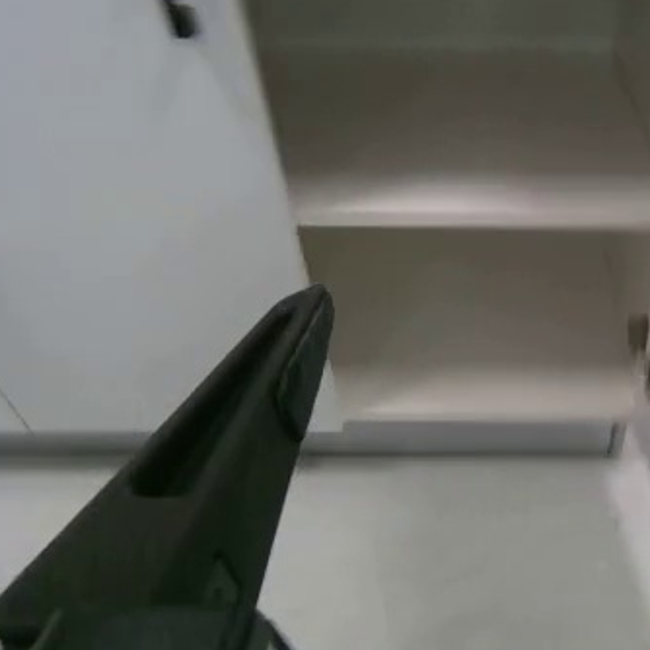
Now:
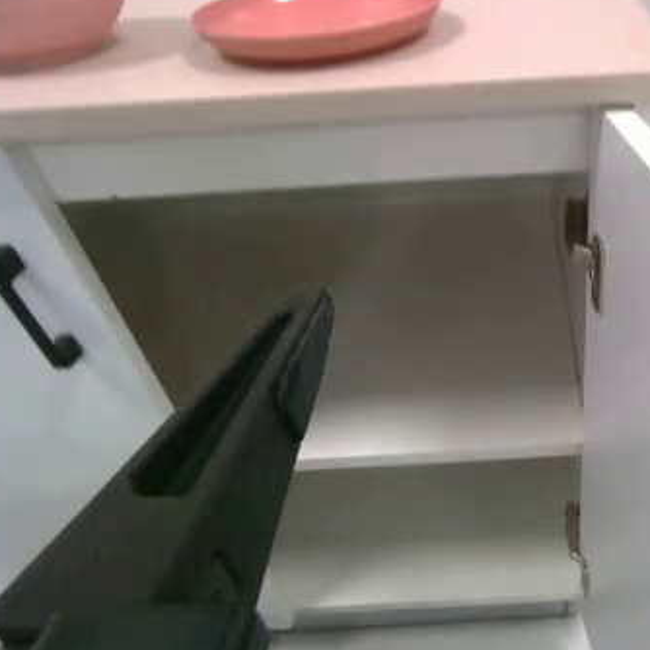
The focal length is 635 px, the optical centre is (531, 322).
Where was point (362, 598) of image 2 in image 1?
[417, 408]
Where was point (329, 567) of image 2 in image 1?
[381, 383]
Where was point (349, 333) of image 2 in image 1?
[421, 129]
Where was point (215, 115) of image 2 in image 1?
out of view
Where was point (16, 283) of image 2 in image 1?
out of view
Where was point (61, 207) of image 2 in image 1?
out of view
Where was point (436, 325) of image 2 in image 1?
[509, 126]
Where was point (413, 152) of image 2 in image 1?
out of view
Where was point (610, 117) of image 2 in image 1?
out of view
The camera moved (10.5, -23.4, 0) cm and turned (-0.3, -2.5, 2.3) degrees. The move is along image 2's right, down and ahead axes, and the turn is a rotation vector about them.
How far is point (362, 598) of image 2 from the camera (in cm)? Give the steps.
In image 1: (417, 408)
Lens distortion: small
With the camera's turn undone = (417, 408) rotated by (0.3, 2.5, -2.3) degrees = (449, 408)
Shift in y = 408 - 598 = -190 px
Pixels from centre = 408 - 322 = 86 px
Depth = (focal length · move down - pixels from centre · move ahead) / shift = (635 · (-23.4) - 86 · 0) / (-190) = (-14859 - 0) / (-190) = -14859 / (-190) = 78.2 cm
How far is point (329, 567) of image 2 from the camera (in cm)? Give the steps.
In image 1: (381, 383)
Lens distortion: small
With the camera's turn undone = (381, 383) rotated by (0.3, 2.5, -2.3) degrees = (413, 384)
Shift in y = 384 - 567 = -183 px
Pixels from centre = 384 - 322 = 62 px
Depth = (focal length · move down - pixels from centre · move ahead) / shift = (635 · (-23.4) - 62 · 0) / (-183) = (-14859 - 0) / (-183) = -14859 / (-183) = 81.2 cm
